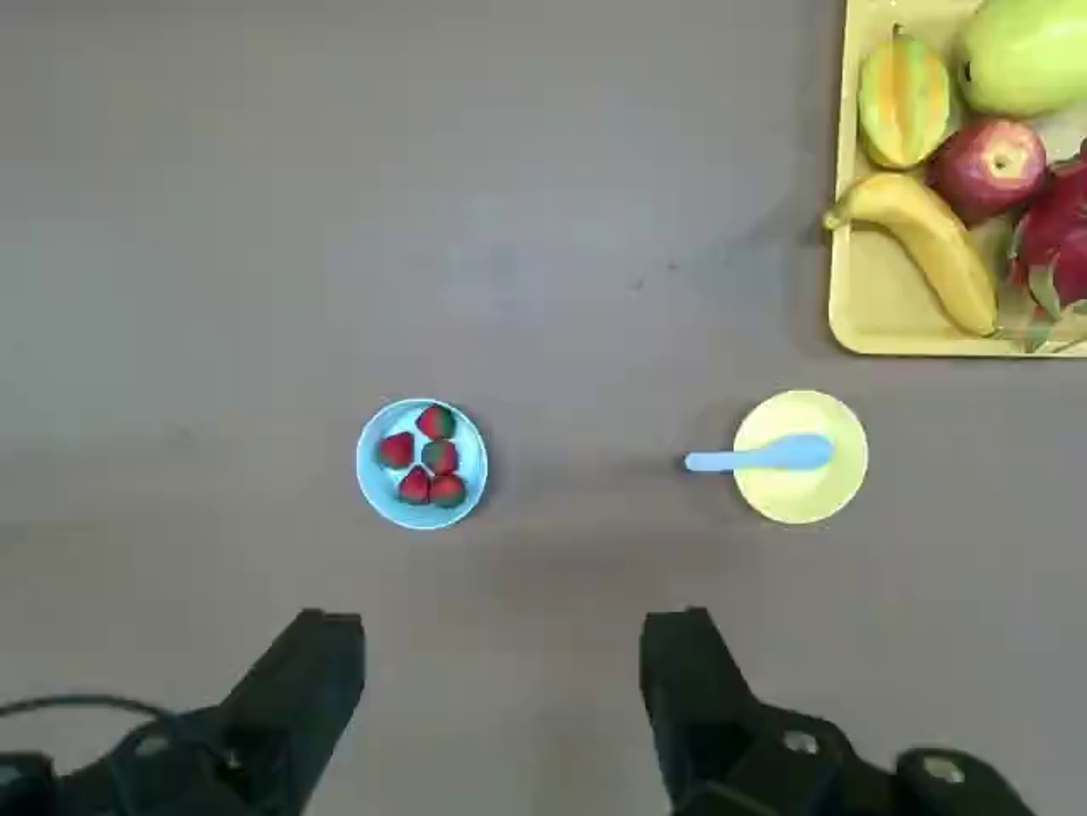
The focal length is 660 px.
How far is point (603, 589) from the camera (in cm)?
64.6
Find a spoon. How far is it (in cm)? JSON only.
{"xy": [799, 451], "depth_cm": 60.2}
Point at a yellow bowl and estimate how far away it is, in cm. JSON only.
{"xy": [790, 497], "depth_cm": 60.9}
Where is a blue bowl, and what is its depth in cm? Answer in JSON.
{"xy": [379, 483], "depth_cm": 61.1}
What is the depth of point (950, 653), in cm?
64.2
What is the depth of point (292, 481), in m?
0.643
